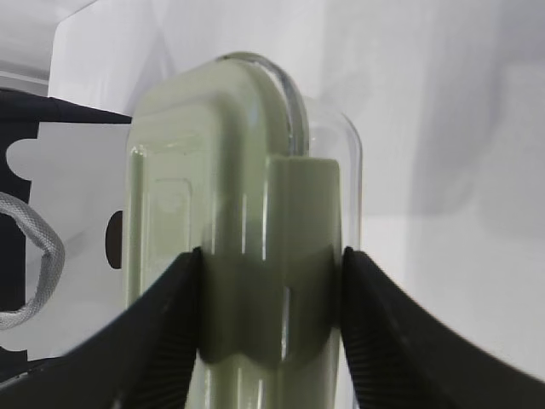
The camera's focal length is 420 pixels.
The pale green lid clip at pixel <271, 256> sits 107 mm from the camera.
The distance separating the spot at <407, 201> and the pale green lid clip at pixel <271, 256> is roughly 172 mm.
Judging by eye, the spot at <41, 203> is 354 mm from the camera.
The image puts the spot at <407, 201> at a depth of 258 mm.
The camera's distance to the spot at <145, 382> comes out to 66 mm.
Between the spot at <268, 343> and the spot at <318, 14>, the one that lies farther from the camera is the spot at <318, 14>.
Checking the spot at <289, 129> against the spot at <365, 118>, the farther from the camera turns out to be the spot at <365, 118>.
